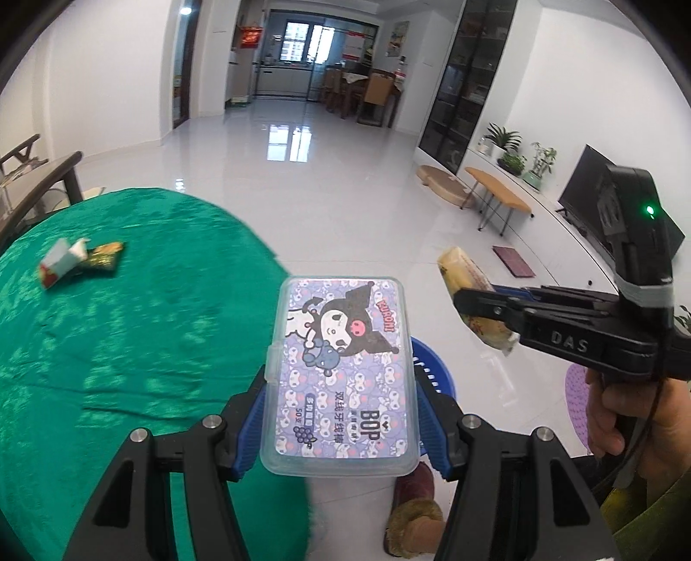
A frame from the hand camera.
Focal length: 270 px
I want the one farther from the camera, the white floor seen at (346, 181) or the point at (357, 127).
the point at (357, 127)
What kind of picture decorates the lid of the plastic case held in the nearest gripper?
a cartoon character with a black pointed hood
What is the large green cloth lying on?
a table
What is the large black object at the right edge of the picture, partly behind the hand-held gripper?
It is a flat-screen television.
